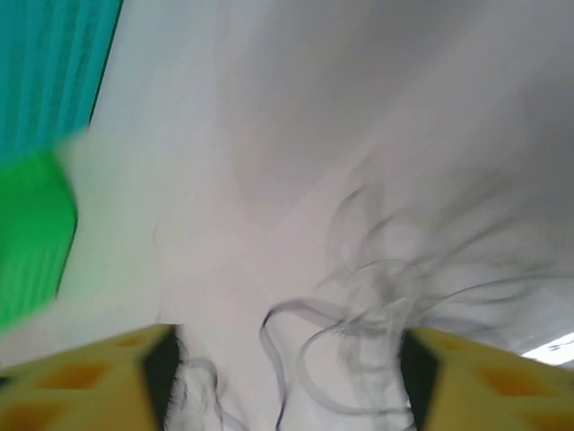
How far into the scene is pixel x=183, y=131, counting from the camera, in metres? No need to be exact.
Its depth is about 0.21 metres.
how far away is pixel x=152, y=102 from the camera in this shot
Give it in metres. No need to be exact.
Somewhere near 0.22 metres.
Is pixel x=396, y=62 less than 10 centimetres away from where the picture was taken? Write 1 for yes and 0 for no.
0
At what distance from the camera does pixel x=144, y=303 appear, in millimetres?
About 287 millimetres from the camera.
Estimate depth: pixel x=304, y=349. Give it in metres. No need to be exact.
Roughly 0.19 metres from the viewpoint.
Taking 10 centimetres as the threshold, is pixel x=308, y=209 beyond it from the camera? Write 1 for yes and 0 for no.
1
